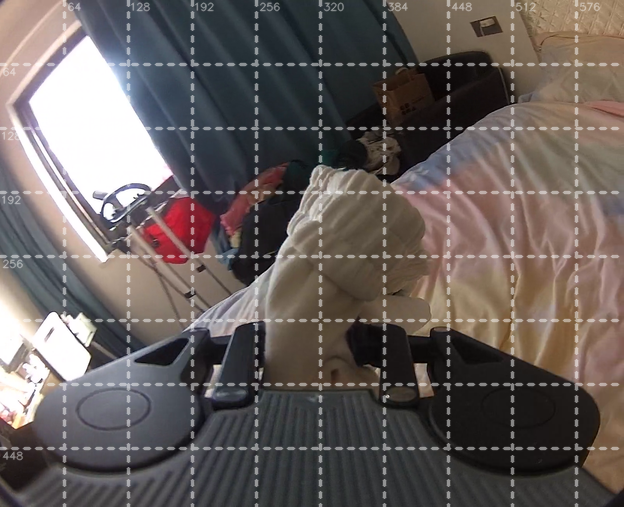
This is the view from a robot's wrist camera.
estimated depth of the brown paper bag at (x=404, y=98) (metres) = 1.28
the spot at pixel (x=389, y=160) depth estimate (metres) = 1.15
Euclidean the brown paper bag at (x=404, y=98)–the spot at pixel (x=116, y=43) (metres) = 1.60
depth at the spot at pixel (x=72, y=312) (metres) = 1.39
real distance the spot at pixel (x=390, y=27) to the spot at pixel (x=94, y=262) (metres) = 2.38
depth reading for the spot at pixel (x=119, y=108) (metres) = 1.30
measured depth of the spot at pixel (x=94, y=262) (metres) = 1.49
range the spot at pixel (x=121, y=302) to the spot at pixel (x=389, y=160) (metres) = 1.85
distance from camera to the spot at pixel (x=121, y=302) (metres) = 1.62
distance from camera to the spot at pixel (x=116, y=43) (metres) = 1.01
